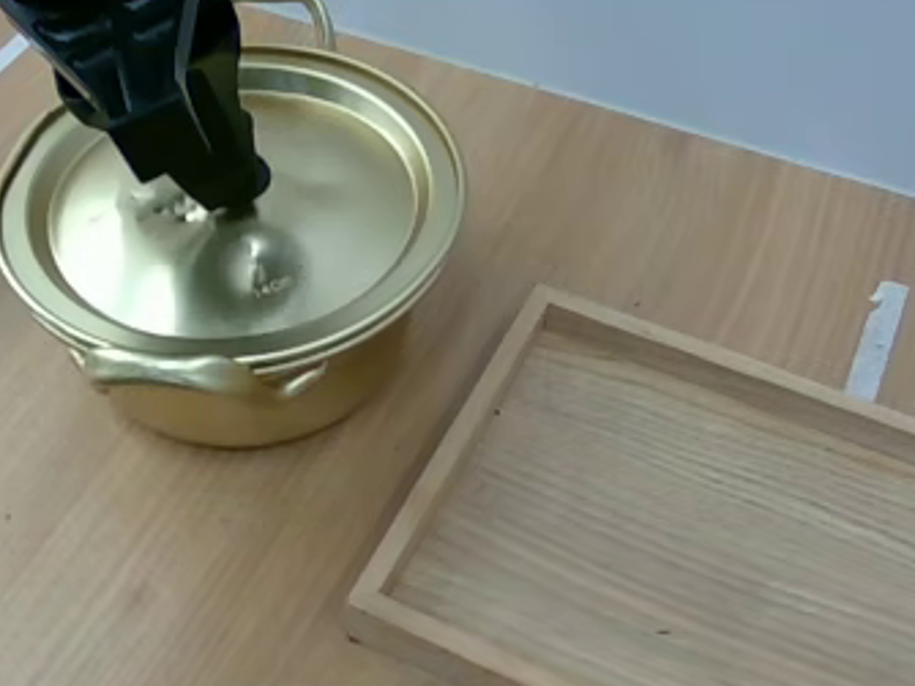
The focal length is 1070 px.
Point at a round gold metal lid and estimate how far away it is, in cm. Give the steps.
Position in the image: (116, 258)
Edges: (18, 287), (453, 150)
Size in the image = √((453 - 18)² + (287 - 150)²) = 456 px
Actual size ≈ 16.2 cm
Distance = focal length · actual size / size in the image = 1070 · 16.2 / 456 = 38.0 cm
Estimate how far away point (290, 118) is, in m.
0.407
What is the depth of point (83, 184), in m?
0.391
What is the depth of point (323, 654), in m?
0.360
